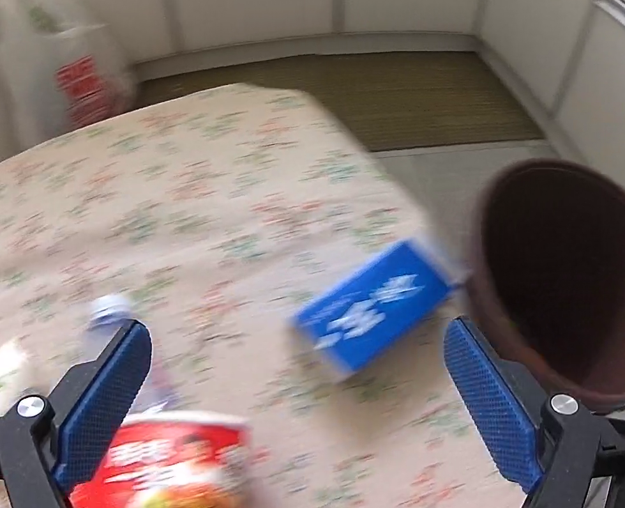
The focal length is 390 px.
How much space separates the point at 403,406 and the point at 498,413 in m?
0.203

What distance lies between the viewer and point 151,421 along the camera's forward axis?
0.193 m

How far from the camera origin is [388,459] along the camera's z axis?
24.6 centimetres

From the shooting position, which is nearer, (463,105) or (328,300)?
(328,300)

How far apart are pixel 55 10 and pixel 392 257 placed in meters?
0.839

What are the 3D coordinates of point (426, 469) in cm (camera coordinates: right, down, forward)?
(8.0, 15.3, 24.0)

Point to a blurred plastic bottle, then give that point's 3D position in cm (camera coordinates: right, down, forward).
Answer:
(108,314), at (-15.0, 4.7, 26.2)

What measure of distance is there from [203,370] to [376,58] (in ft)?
3.128

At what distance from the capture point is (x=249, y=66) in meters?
0.949

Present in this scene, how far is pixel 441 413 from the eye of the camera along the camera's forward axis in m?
0.262

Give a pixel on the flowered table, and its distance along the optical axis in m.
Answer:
[191,204], 0.368 m

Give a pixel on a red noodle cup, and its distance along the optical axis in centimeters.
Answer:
(172,483), 17.0 centimeters

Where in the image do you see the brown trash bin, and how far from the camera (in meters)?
(576, 280), 0.436 meters

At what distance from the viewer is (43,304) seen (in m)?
0.308

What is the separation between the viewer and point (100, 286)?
1.050 feet

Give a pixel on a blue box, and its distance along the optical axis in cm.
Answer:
(372, 310), 26.4 cm

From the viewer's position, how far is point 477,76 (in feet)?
3.059

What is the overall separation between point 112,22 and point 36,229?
672 mm

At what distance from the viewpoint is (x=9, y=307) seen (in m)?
0.305

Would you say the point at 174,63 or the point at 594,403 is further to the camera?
the point at 174,63

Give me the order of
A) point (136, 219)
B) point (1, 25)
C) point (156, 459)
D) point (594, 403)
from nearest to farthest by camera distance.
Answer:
1. point (156, 459)
2. point (594, 403)
3. point (136, 219)
4. point (1, 25)

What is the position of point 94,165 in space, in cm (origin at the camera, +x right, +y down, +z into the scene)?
(-25.6, -10.0, 40.5)
